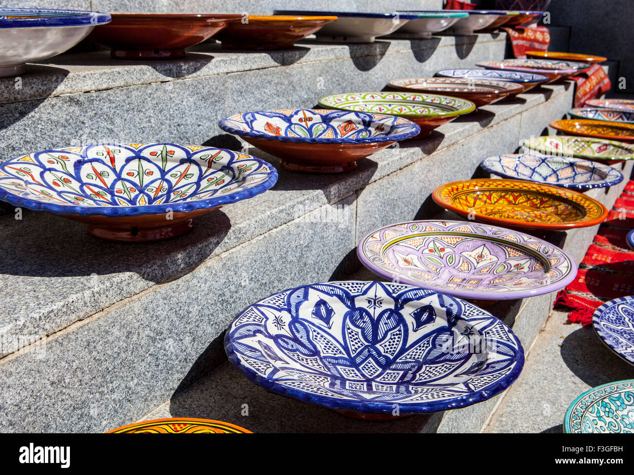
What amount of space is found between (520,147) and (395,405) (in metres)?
2.56

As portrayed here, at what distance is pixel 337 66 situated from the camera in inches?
87.7

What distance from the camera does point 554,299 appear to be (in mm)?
1951

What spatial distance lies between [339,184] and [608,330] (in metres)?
0.82

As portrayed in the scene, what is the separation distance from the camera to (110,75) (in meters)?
1.34

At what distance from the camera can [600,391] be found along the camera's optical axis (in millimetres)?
1267

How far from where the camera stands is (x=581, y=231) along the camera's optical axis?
90.2 inches

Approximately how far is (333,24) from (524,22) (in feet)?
8.05

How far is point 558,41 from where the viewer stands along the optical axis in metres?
6.62

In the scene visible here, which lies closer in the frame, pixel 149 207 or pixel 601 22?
pixel 149 207

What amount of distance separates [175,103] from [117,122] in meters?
0.20

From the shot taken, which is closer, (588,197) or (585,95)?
(588,197)

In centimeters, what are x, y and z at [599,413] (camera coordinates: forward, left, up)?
(122, -59, -37)

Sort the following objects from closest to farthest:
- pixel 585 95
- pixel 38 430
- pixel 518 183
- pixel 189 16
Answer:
pixel 38 430, pixel 189 16, pixel 518 183, pixel 585 95

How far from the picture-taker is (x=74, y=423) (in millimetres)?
941

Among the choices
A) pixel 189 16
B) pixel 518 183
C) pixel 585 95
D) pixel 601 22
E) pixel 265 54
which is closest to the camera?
pixel 189 16

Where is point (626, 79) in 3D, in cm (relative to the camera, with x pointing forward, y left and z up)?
(680, -361, 184)

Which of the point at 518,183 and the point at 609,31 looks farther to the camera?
the point at 609,31

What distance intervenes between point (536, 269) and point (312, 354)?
0.68 m

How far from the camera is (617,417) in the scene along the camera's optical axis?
4.03 ft

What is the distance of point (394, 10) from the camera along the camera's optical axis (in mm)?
3722

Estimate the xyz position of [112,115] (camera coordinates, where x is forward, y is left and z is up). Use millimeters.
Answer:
(1359, 474, 283)

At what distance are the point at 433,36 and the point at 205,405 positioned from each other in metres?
2.68
